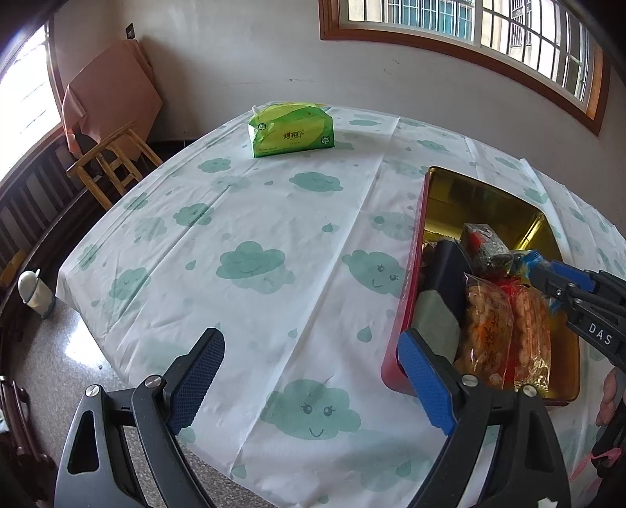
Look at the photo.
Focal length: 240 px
What's the camera depth reading for the point at (205, 299) in millimeters? No need to be exact. Answer in JSON.
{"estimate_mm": 203}
Compare the depth of the point at (450, 376) and the point at (256, 292). Which is farther? Answer in JSON.
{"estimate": "point at (256, 292)"}
Along the viewing direction, how far away is the point at (378, 403) in millimeters? No need to be exact. Answer in JSON.
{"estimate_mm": 145}
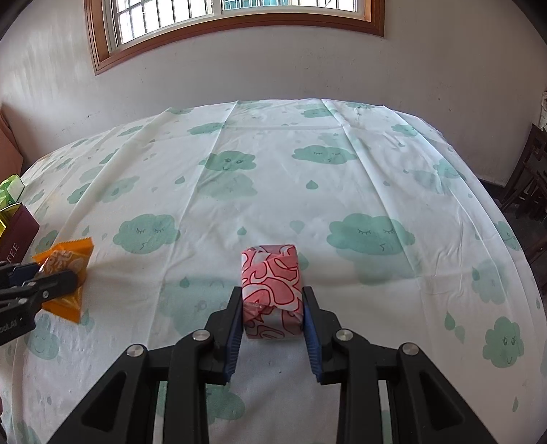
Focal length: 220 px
What's the camera depth reading for the point at (412, 334) in millimeters? No need to be exact. Answer in JSON.
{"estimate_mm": 103}
Compare the depth of the point at (352, 242) and the point at (278, 176). Which is farther? Answer in JSON.
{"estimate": "point at (278, 176)"}
Along the viewing direction, how far away is the point at (394, 336) in millimeters? No need to be exact. Answer in JSON.
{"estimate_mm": 105}
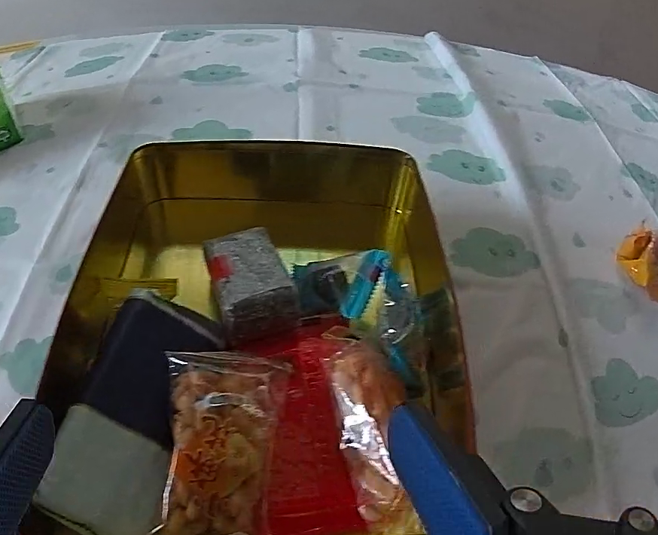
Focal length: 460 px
What's the camera depth reading for the point at (409, 415) in millimeters? No need to be exact. Answer in JSON.
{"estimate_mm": 107}
Compare the depth of the point at (576, 13) and the point at (258, 65). Which is farther? Answer in JSON.
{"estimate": "point at (576, 13)"}
Along the viewing direction, how far away is the point at (423, 429) in millimeters? No need to be exact. Answer in JSON.
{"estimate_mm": 101}
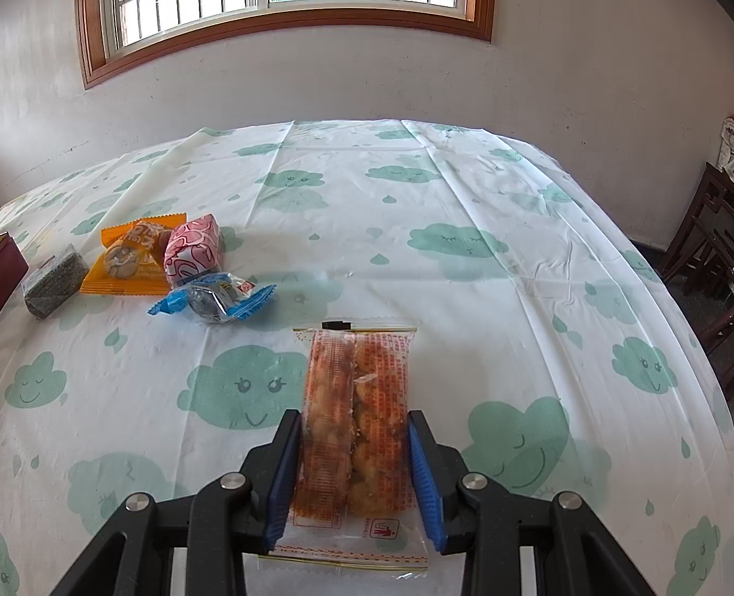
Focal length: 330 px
What's the camera depth reading for the point at (576, 266) in millimeters? No need to be exact. Answer in JSON.
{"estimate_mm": 218}
Compare the depth of the point at (274, 112) and the point at (456, 204). Which is farther? Answer in JSON.
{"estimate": "point at (274, 112)"}
Along the viewing direction, how far away is the point at (221, 237) in millimeters? No need to be exact. Answer in JSON.
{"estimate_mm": 215}
